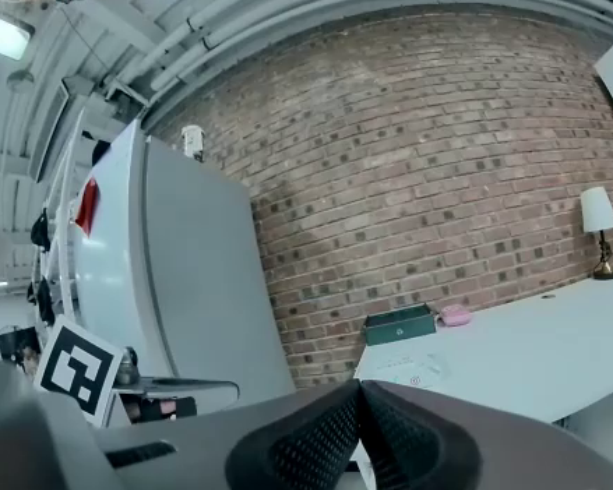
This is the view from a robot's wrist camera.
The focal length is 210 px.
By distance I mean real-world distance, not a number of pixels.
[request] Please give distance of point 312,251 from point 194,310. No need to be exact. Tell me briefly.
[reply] Just about 54 cm.
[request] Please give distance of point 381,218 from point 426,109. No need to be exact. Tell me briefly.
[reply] Just about 58 cm.
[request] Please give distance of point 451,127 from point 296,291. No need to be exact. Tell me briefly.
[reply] Just about 104 cm.
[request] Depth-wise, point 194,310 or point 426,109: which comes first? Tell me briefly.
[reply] Point 194,310 is closer to the camera.
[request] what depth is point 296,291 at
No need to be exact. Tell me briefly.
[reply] Around 97 cm.
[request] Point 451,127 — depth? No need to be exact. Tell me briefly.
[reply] Maybe 75 cm.
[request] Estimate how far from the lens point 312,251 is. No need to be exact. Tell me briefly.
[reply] 95 cm, roughly.
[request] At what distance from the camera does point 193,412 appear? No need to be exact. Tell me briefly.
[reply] I'd say 17 cm.
